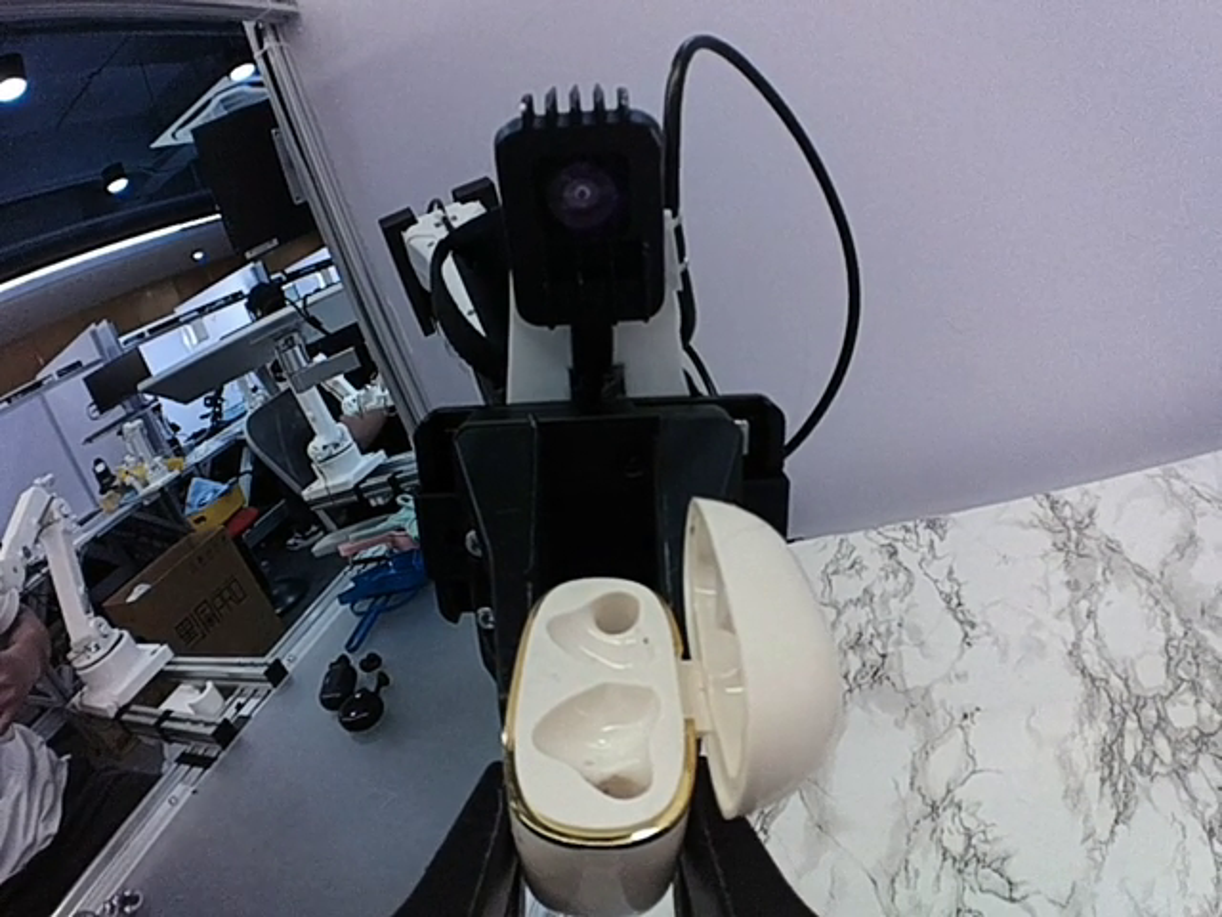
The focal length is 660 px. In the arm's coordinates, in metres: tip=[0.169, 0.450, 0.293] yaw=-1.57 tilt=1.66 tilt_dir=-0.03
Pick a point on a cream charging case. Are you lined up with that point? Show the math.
Cream charging case: pixel (613, 715)
Spot straight below the gripper: (602, 788)
Error right in the image ≈ 0.008 m
Error up in the image ≈ -0.005 m (measured in the arm's xy plane; from this camera angle, the point appears above the landing spot)
Image right, in the arm's axes = (cos(yaw), sin(yaw)) = (cos(-1.57), sin(-1.57)) = (0.001, -1.000)
Image up, in the arm's axes = (-sin(yaw), cos(yaw)) = (1.000, 0.001)
Move = error right × image right + error up × image up = 0.008 × (0.001, -1.000) + (-0.005) × (1.000, 0.001) = (-0.005, -0.008) m
Target = tip + move = (0.169, 0.450) + (-0.005, -0.008) = (0.164, 0.442) m
Length of the move = √((-0.005)² + (-0.008)²) = 0.009 m
Lined up (within 0.02 m)? 0.009 < 0.02, so yes
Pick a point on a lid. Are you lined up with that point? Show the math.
Lid: pixel (760, 648)
Spot straight below the gripper: (602, 788)
Error right in the image ≈ 0.028 m
Error up in the image ≈ -0.008 m (measured in the arm's xy plane; from this camera angle, the point appears above the landing spot)
Image right, in the arm's axes = (cos(yaw), sin(yaw)) = (cos(-1.57), sin(-1.57)) = (0.001, -1.000)
Image up, in the arm's axes = (-sin(yaw), cos(yaw)) = (1.000, 0.001)
Move = error right × image right + error up × image up = 0.028 × (0.001, -1.000) + (-0.008) × (1.000, 0.001) = (-0.008, -0.028) m
Target = tip + move = (0.169, 0.450) + (-0.008, -0.028) = (0.161, 0.422) m
Length of the move = √((-0.008)² + (-0.028)²) = 0.029 m
Lined up (within 0.02 m)? 0.029 ≥ 0.02, so no
